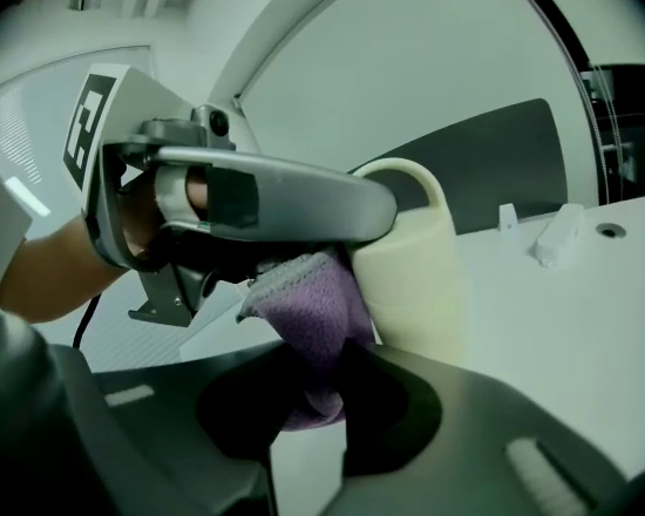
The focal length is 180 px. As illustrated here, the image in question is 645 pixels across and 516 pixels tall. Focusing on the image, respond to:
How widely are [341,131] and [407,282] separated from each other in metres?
0.717

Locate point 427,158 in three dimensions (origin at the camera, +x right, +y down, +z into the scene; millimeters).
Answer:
(240, -227, 338)

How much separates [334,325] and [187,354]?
656 mm

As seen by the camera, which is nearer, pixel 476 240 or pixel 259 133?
pixel 476 240

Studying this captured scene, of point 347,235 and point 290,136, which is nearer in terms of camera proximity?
point 347,235

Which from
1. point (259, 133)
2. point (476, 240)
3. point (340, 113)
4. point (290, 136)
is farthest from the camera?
point (259, 133)

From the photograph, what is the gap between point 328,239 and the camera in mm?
68

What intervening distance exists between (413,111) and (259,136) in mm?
758

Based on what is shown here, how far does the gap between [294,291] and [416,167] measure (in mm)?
83

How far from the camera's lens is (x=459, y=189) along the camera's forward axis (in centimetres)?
32.9

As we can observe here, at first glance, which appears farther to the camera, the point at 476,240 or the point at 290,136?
the point at 290,136

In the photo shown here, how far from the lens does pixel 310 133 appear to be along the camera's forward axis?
2.162ft

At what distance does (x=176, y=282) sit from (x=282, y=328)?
68 millimetres

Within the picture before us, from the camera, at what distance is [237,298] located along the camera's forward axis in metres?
0.764

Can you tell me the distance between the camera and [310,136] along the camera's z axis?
0.668m

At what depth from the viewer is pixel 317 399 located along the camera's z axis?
97 mm

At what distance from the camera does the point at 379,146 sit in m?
0.545

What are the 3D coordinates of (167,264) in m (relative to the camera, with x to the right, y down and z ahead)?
(-0.087, 0.004, 0.082)

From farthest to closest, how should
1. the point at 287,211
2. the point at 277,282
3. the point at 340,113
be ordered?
the point at 340,113
the point at 277,282
the point at 287,211

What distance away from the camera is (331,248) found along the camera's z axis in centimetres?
9.1

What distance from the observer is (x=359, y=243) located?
0.256ft

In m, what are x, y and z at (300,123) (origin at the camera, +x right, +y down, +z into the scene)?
(-0.096, -0.582, 0.658)

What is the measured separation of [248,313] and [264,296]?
17mm
